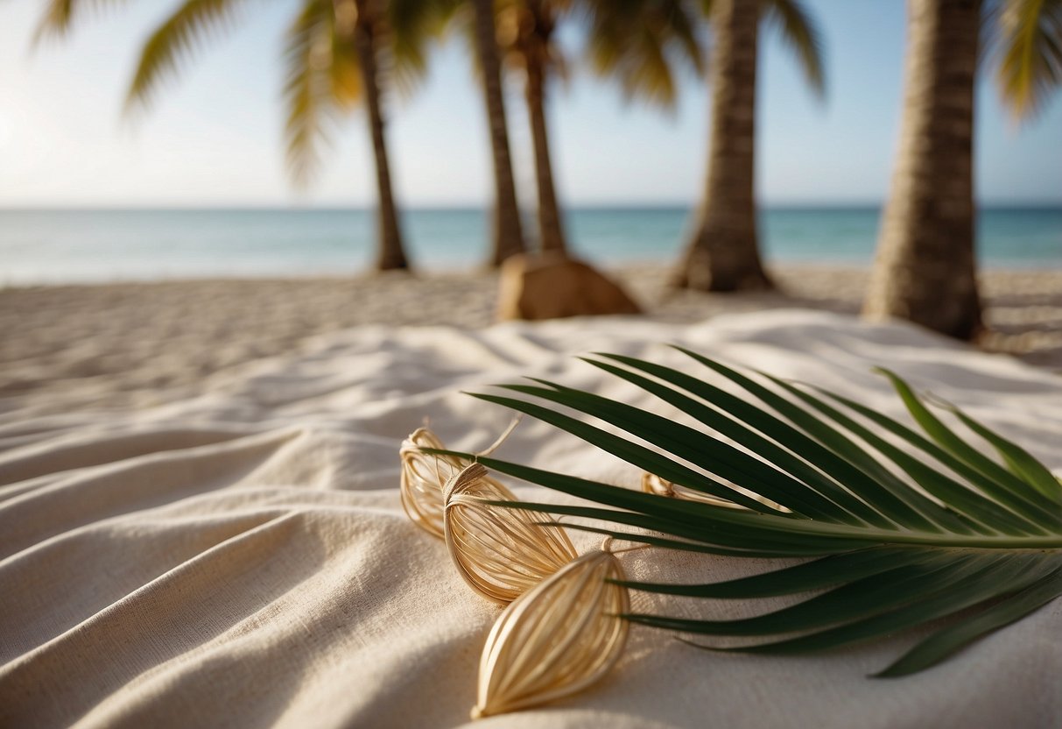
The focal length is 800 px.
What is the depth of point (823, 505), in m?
0.520
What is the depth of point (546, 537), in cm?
54.0
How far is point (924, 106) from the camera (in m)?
2.110
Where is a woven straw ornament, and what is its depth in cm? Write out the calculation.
Location: (554, 637)
Endpoints: (474, 718), (622, 570)
Apparent span = sqrt((622 - 474)^2 + (718 - 570)^2) = 209 px
True span ≈ 12.1 cm
Depth = focal length * true span / apparent span = 800 * 12.1 / 209 = 46.3 cm
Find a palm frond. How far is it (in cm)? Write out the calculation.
Location: (824, 507)
Endpoints: (480, 396), (1058, 570)
Apparent span = sqrt((1058 - 480)^2 + (570 - 396)^2) = 604 px
True span ≈ 39.6 cm
Depth = focal length * true span / apparent span = 800 * 39.6 / 604 = 52.5 cm
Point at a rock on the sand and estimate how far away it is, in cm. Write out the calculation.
Location: (558, 289)
Endpoints: (499, 284), (641, 307)
Apparent span = sqrt((641 - 499)^2 + (307 - 284)^2) = 144 px
True span ≈ 47.2 cm
Depth = focal length * true span / apparent span = 800 * 47.2 / 144 = 262.2 cm
